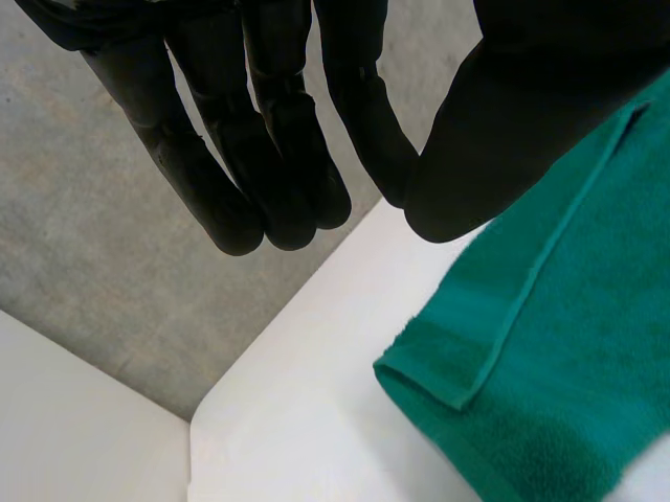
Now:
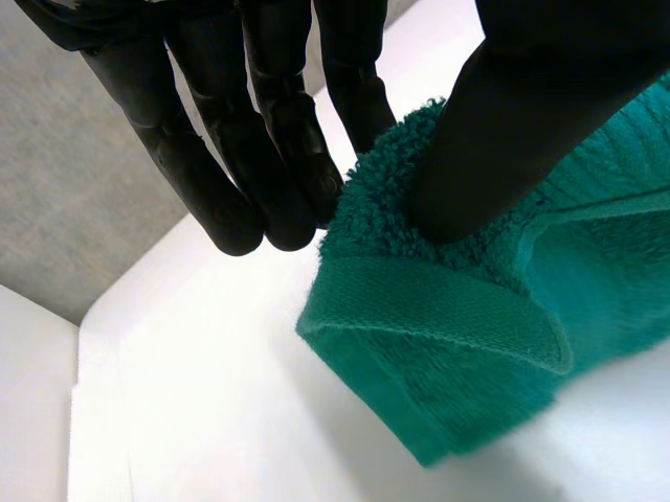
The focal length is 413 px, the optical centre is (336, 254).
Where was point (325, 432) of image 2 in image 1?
out of view
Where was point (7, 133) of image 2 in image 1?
[138, 260]
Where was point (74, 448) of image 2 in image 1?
out of view
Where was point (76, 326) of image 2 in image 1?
[188, 423]
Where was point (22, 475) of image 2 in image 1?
out of view
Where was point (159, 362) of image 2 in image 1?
[264, 460]
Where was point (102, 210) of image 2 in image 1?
[207, 316]
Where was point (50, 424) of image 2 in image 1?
out of view
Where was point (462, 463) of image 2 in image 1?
out of view
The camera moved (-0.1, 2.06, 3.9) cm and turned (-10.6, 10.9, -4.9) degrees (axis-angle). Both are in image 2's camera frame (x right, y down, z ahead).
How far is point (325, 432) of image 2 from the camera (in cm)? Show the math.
In image 1: out of view, so can't triangulate
Depth by eye ≈ 26.5 cm
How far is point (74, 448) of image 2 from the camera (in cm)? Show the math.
In image 1: out of view, so can't triangulate
Depth by eye ≈ 40.8 cm
